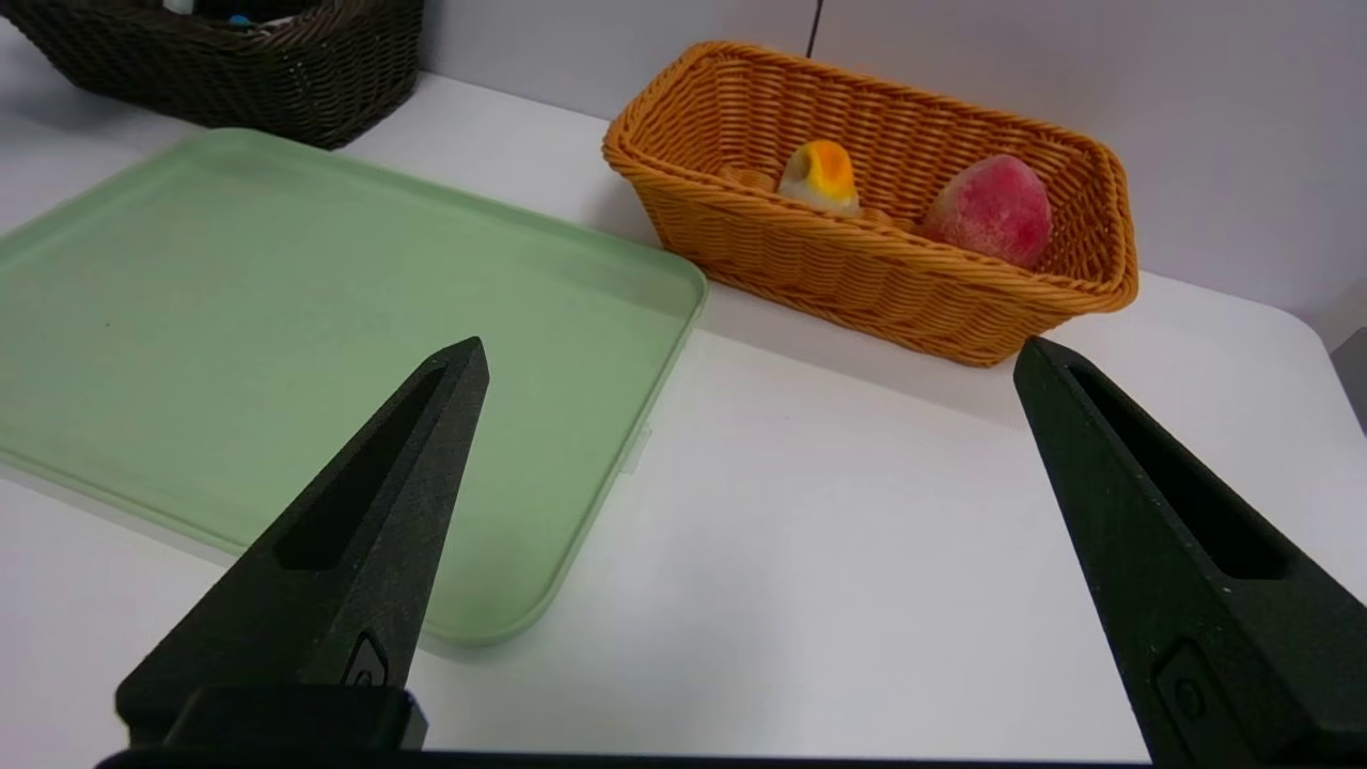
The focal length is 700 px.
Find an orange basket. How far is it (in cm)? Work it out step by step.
Pixel: (855, 266)
Opposite edges: (612, 124), (1138, 285)
Span in the image = √((1138 - 612)² + (285 - 124)²) = 550 px
Real span ≈ 29.1 cm
Depth = focal length × real span / span in the image = 700 × 29.1 / 550 = 37.0 cm
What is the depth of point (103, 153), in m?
0.471
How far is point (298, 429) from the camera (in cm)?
33.4
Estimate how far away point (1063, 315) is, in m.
0.348
